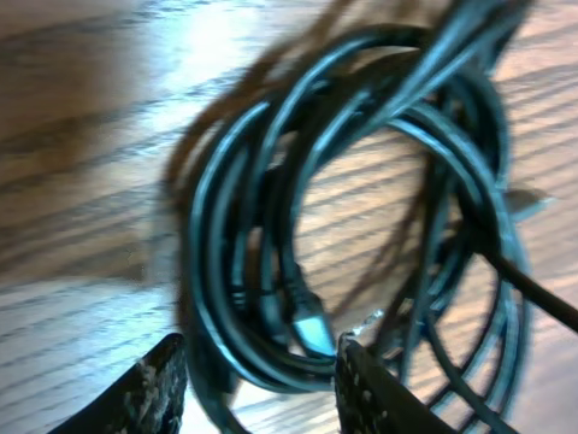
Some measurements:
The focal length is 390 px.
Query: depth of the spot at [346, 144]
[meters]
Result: 0.103
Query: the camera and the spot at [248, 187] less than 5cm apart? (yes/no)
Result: no
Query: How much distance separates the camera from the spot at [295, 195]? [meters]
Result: 0.102
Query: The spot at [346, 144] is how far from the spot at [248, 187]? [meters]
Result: 0.028
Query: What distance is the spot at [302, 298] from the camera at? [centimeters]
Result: 10.9
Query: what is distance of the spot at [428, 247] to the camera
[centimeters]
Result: 13.9
